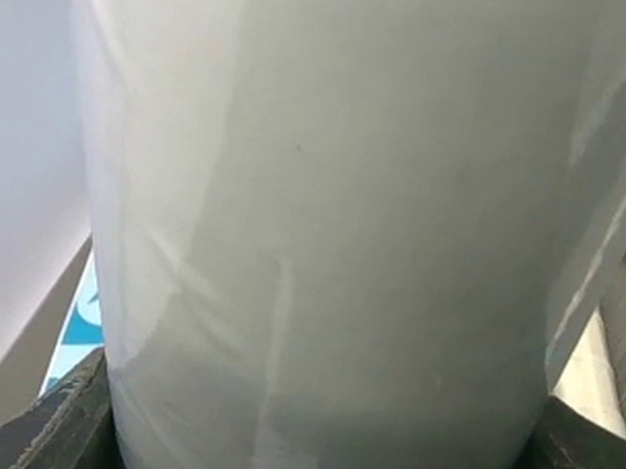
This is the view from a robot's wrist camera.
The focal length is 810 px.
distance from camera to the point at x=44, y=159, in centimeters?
69.8 centimeters
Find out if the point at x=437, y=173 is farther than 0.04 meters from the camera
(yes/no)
Yes
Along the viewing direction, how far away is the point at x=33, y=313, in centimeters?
70.1 centimeters
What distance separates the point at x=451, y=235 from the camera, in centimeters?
6.8 centimeters
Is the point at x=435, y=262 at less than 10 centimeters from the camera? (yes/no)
Yes
